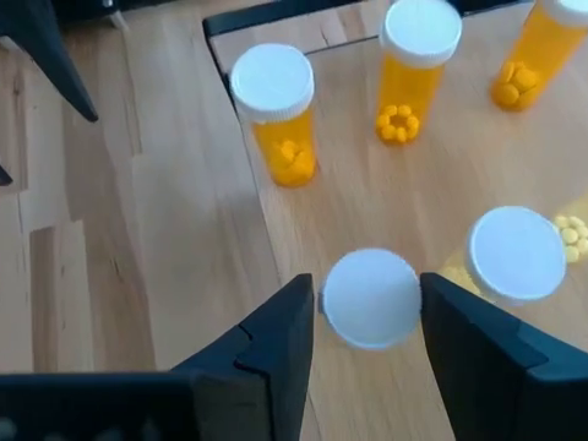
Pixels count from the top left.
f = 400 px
Query: In gripper coordinates, how is the orange bottles offset from the fingertips (millimetres)? Roughly is fine.
Result: left 30, up 39 and forward 38
Query: How far to the left or right of where the gripper is pointing is the white-capped yellow bottle (millimetres)? Roughly is fine.
Result: left 1
